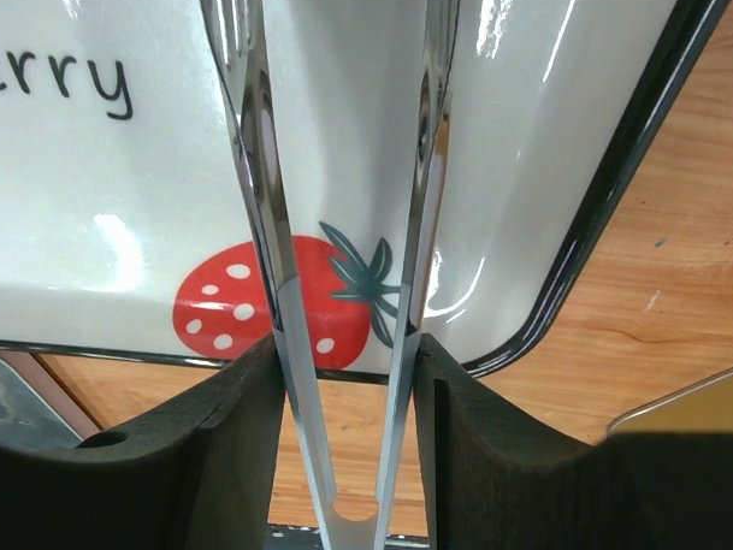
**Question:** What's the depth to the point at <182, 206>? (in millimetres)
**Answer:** 155 mm

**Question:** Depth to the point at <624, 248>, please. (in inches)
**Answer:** 6 in

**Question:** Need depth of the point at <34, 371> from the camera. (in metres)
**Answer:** 0.23 m

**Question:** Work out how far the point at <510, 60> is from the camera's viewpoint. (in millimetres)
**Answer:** 118 mm

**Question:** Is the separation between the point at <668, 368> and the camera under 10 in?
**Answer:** yes

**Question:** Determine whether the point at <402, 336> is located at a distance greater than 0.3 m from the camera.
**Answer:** no

